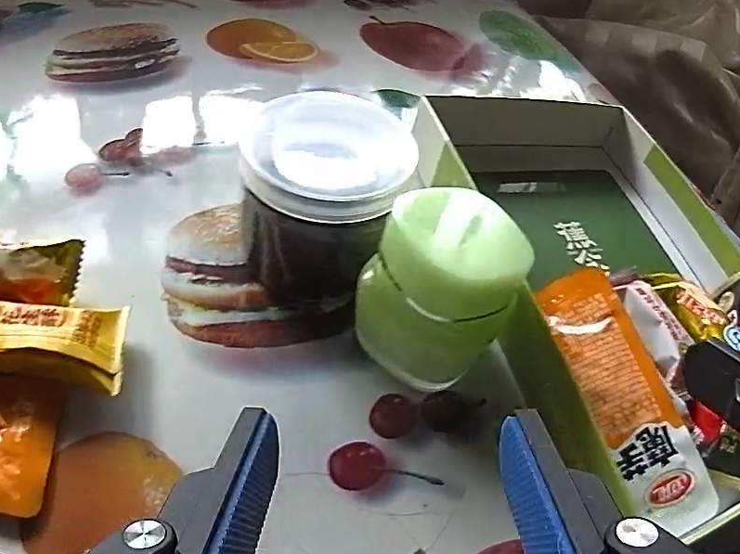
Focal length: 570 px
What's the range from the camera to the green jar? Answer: 17.8 centimeters
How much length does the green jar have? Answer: 7.5 centimeters
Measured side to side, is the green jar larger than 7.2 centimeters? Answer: no
